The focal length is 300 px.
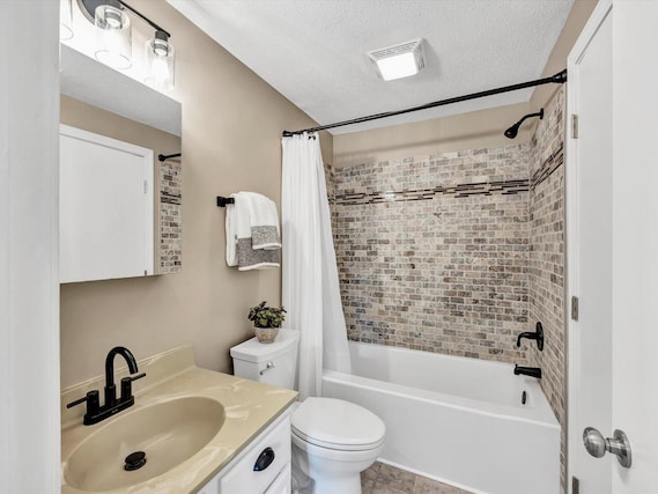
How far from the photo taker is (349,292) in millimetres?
3031

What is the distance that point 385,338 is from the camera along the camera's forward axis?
9.42ft

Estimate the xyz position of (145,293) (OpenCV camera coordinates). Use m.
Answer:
(-0.80, 0.20, 1.30)

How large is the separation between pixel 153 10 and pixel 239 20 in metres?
0.40

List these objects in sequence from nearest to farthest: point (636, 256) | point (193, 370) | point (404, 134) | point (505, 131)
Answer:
point (636, 256)
point (193, 370)
point (505, 131)
point (404, 134)

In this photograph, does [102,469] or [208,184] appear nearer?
[102,469]

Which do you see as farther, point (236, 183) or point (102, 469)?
point (236, 183)

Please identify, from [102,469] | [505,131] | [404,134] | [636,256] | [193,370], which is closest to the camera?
[636,256]

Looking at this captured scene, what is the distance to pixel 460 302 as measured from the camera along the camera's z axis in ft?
8.54

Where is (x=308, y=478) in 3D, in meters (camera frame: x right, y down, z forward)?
(-0.11, 1.25, 1.63)

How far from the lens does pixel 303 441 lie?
4.88 feet

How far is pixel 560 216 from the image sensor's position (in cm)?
160

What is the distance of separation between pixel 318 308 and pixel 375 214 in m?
1.21

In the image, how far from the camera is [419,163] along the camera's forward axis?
9.03 feet

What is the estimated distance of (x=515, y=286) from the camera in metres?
2.44

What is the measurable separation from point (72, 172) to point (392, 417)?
81.8 inches

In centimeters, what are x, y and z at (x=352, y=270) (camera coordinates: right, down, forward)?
(23, 23, 302)

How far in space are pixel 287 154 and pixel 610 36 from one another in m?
1.75

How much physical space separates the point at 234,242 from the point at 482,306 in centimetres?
206

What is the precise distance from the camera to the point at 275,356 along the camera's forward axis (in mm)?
1709

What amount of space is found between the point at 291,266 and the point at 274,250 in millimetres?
325

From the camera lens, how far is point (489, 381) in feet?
7.84
